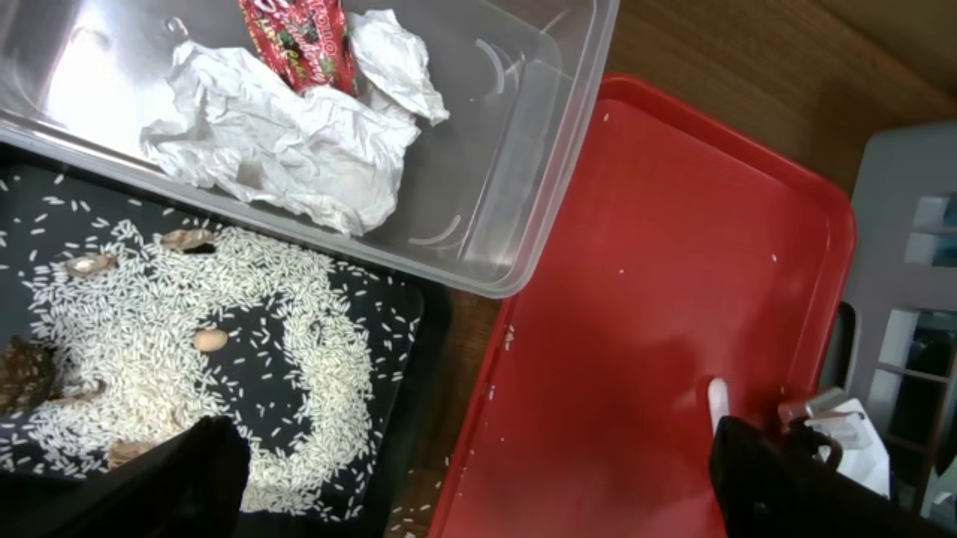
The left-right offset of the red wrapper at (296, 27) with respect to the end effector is 102 millimetres left.
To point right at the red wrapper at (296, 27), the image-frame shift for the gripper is up.
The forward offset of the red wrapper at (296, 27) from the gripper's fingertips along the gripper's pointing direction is 231 millimetres.
